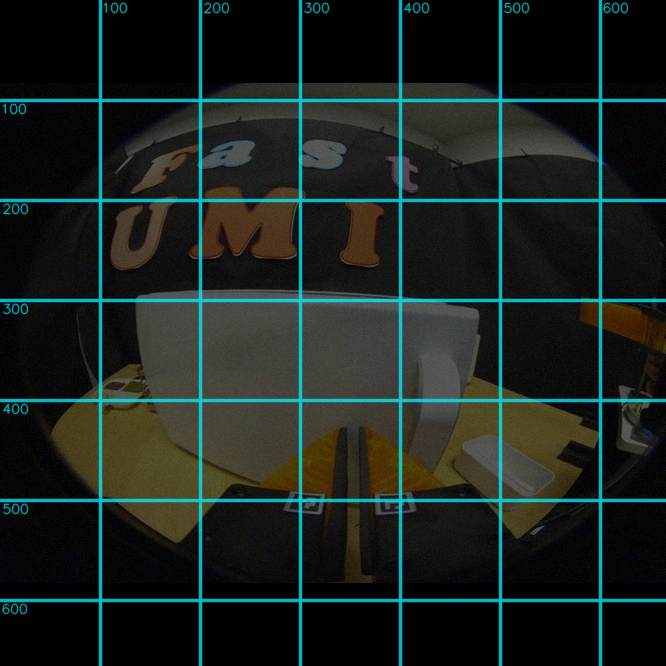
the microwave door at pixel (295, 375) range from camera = 15.7 centimetres.
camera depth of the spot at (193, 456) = 24.5 centimetres.
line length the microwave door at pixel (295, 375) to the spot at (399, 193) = 92.4 centimetres.
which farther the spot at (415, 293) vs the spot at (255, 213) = The spot at (415, 293).
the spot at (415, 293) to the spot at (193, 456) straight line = 81.8 centimetres.
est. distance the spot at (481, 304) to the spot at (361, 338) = 80.8 centimetres.
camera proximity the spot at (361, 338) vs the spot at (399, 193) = The spot at (361, 338).
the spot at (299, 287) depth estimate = 74.0 centimetres.
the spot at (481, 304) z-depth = 71.5 centimetres.
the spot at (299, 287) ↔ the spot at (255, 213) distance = 34.2 centimetres.
